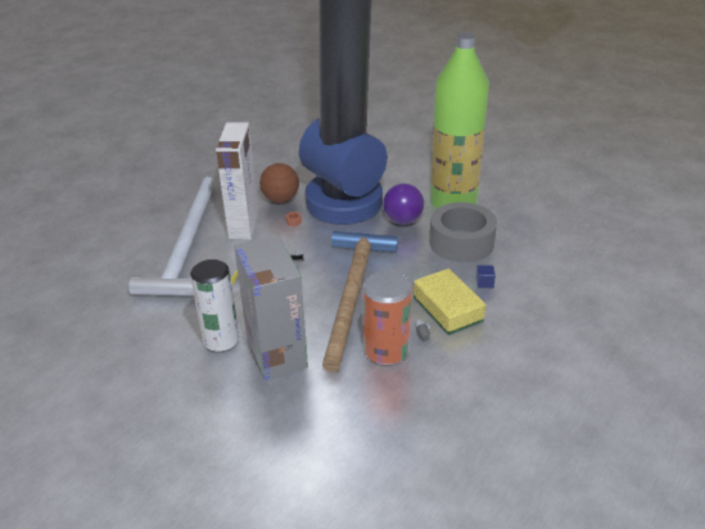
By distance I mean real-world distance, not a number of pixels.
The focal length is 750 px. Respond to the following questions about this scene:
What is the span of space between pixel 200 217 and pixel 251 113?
44.5 cm

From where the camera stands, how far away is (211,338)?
1061 mm

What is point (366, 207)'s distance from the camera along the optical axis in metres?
1.32

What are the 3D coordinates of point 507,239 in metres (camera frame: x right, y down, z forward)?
(0.267, -0.043, 1.289)

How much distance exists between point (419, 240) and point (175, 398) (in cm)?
50.4

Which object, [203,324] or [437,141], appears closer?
[203,324]

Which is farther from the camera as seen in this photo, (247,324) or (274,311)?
(247,324)

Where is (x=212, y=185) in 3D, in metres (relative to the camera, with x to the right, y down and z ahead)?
(-0.265, -0.150, 1.414)

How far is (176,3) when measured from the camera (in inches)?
91.17

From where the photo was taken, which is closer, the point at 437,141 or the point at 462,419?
the point at 462,419

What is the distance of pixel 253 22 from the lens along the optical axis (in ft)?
7.10

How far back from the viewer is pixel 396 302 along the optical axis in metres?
0.98

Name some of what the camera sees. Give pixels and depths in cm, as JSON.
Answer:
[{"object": "ball", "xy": [403, 203], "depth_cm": 128.1}, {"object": "can", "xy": [387, 317], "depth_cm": 99.6}]

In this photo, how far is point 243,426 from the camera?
3.182 ft

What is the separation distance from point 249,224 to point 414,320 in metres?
0.35

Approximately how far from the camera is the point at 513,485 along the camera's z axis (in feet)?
2.93

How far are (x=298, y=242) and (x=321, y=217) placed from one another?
7.2 cm

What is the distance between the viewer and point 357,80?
120.8 centimetres
